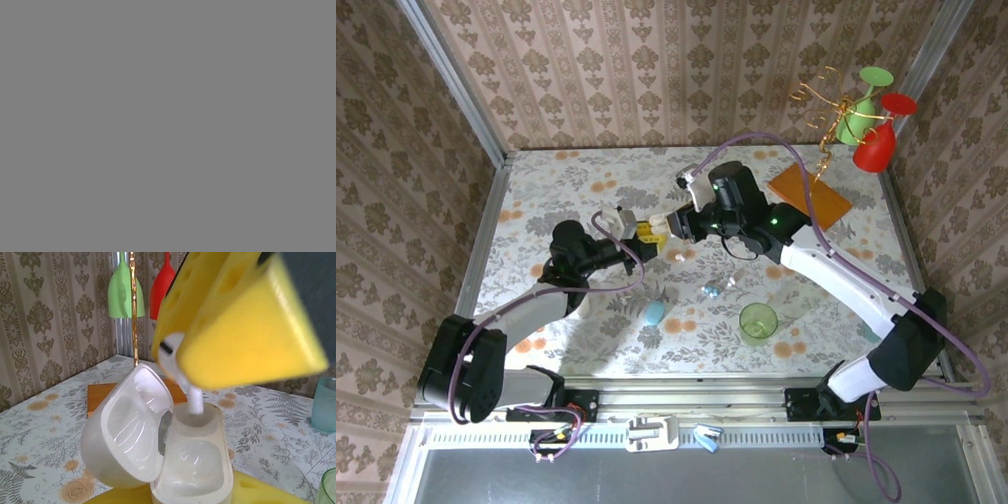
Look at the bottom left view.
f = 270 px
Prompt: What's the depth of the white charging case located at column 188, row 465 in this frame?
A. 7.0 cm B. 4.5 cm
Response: A. 7.0 cm

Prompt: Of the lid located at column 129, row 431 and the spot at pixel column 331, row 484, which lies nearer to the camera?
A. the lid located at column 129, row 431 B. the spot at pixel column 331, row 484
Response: A. the lid located at column 129, row 431

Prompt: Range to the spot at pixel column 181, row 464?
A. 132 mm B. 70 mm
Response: B. 70 mm

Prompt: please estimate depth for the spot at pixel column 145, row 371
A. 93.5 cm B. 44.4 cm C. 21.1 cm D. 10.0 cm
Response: D. 10.0 cm

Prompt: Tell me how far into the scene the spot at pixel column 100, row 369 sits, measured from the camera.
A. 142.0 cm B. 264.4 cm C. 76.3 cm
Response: C. 76.3 cm

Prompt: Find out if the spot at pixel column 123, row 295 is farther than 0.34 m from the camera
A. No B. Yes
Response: B. Yes

